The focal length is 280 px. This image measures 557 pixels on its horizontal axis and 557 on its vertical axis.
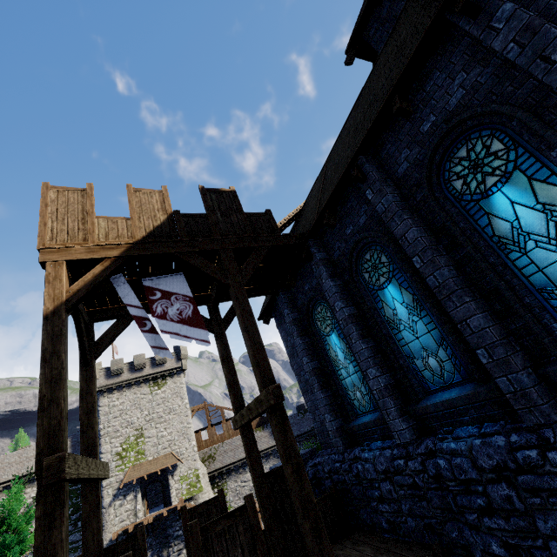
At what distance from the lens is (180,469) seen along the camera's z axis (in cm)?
3180

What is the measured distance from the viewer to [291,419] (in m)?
37.8

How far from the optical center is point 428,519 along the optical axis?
5.75m

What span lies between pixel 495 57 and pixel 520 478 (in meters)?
6.45

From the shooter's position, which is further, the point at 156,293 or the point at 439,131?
the point at 156,293

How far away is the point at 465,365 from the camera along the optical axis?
17.7 feet

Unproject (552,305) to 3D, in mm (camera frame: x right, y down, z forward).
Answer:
(4073, 395, 4145)

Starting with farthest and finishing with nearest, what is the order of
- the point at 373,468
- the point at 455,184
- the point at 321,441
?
1. the point at 321,441
2. the point at 373,468
3. the point at 455,184

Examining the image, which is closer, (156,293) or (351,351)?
(156,293)

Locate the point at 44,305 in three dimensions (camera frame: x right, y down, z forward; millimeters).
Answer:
(-4635, 526, 5523)

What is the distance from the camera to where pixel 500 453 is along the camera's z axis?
4434 mm

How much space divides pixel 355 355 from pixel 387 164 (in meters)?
4.82

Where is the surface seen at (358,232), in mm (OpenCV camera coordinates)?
(2128, -1221, 7441)

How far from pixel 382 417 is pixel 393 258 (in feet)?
13.5

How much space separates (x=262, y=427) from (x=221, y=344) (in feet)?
108

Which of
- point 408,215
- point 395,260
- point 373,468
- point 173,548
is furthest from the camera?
point 173,548

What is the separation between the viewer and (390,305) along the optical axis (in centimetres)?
686

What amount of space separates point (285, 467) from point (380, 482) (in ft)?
10.2

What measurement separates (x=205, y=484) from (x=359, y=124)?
3869cm

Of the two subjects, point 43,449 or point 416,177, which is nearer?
point 43,449

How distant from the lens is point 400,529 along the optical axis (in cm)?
636

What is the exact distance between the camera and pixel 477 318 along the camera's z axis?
182 inches

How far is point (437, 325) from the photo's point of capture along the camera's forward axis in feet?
19.1
